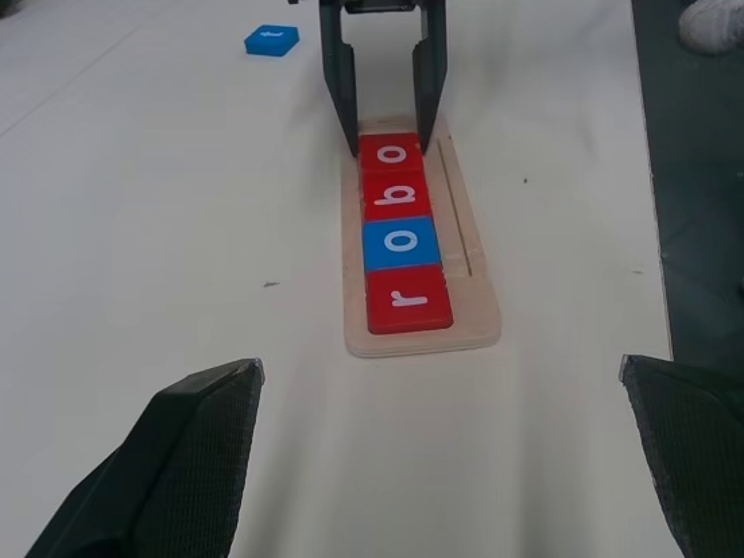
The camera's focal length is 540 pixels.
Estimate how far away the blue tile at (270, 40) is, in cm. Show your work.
Actual size ≈ 3.6 cm
Opposite edges: (246, 39), (297, 42)
Apparent size = sqrt((297 - 246)^2 + (42 - 39)^2) = 51 px
Distance = focal length * actual size / apparent size = 540 * 3.6 / 51 = 38.1 cm
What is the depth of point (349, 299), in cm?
21.8
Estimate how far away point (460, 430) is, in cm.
17.9
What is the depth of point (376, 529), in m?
0.160
